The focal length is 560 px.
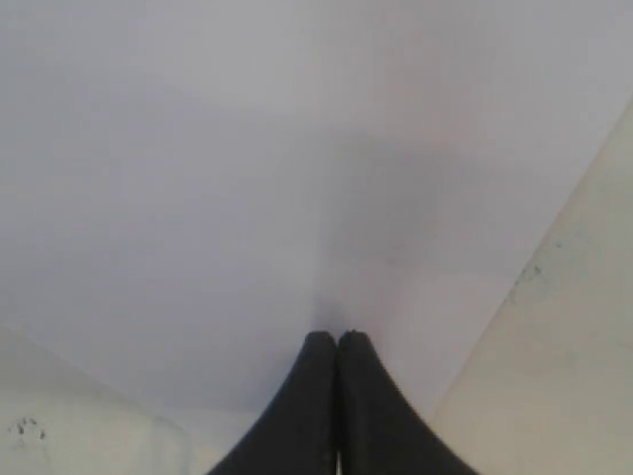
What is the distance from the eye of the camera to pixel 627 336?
0.138 m

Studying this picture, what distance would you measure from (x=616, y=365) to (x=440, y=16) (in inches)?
3.67

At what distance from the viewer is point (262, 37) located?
0.125m

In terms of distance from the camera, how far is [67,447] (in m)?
0.124

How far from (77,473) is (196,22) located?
100 mm

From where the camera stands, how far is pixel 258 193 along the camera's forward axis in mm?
127

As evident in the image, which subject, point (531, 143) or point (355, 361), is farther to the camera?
point (531, 143)

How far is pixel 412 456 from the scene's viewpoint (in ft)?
0.242

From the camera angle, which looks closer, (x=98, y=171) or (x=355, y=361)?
(x=355, y=361)

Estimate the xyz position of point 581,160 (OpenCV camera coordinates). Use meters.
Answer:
(0.063, -0.018, 0.134)

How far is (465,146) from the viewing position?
0.131m

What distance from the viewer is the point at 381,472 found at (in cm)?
7.0

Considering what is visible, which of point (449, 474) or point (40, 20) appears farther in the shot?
point (40, 20)

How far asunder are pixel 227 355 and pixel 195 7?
77 mm

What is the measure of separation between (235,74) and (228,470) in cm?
8.5

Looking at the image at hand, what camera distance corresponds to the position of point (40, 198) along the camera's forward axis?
122 millimetres

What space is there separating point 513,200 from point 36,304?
10.9 centimetres

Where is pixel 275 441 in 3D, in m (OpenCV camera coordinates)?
(-0.005, 0.027, 0.078)

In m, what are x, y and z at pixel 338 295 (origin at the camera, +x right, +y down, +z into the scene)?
(0.005, 0.013, 0.130)

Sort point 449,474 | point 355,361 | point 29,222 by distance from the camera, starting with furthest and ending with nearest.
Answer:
point 29,222 > point 355,361 > point 449,474

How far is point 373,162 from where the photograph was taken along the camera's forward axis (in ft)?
0.424

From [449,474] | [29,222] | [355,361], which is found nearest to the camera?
[449,474]
